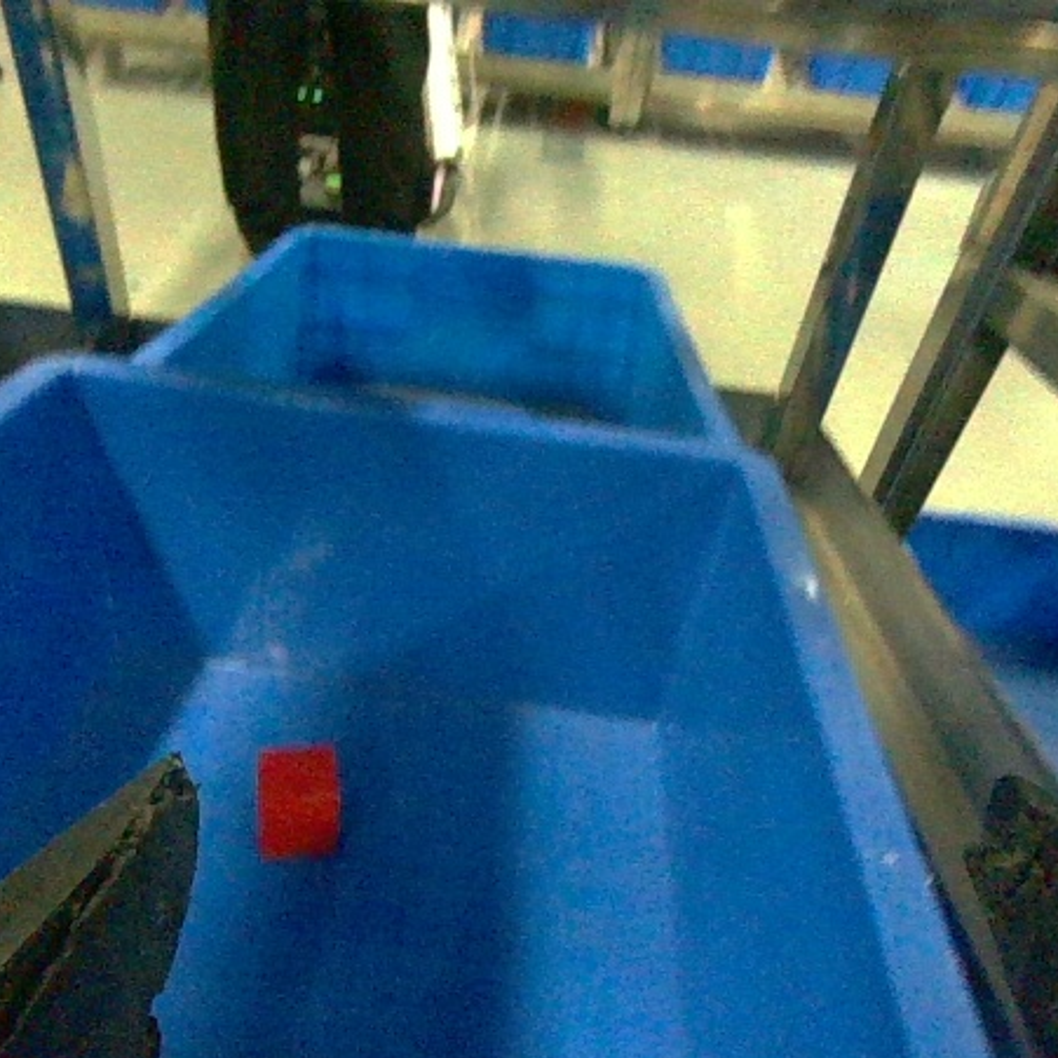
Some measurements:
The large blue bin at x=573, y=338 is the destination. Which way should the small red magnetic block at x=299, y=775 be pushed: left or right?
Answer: Right.
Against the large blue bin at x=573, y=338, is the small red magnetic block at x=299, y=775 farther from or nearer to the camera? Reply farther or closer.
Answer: Closer.
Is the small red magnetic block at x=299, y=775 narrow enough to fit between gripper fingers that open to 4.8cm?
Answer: Yes.
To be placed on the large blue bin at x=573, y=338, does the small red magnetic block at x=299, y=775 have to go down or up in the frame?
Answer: Up.
